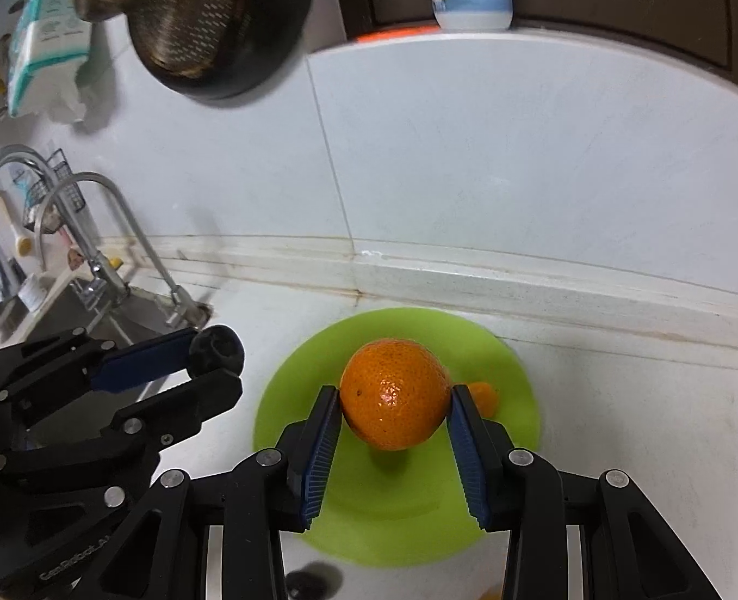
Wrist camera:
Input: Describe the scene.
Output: A black gripper with blue pads holds an orange above a round green plate on a white kitchen counter. A sink with curved metal faucets is on the left, and a dark pan hangs against the pale wall above.
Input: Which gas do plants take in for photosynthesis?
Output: Carbon dioxide
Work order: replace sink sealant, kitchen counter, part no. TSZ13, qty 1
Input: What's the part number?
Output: TSZ13
Input: Measure the surface at column 205, row 114 to the faucet at column 109, row 276, straight line. Measure in inches.
Output: The direct distance between the surface at column 205, row 114 and the faucet at column 109, row 276 works out to 15.6 inches.
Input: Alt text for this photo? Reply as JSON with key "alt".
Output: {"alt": "A black gripper holds an orange over a green plate on a white kitchen counter."}
Input: Say the depth of the faucet at column 109, row 276. Measure in inches.
Output: Seen from the camera, the faucet at column 109, row 276 lies at a depth of 19.0 inches.
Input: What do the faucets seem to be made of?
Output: Shiny metal
